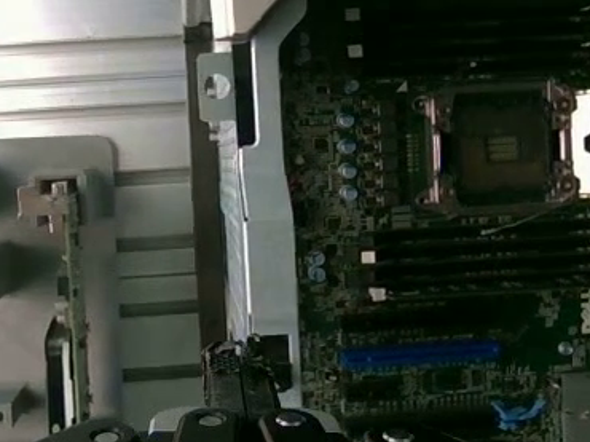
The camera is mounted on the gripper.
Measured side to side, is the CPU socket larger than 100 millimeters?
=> No.
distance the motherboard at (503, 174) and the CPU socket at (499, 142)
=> 19 millimeters.
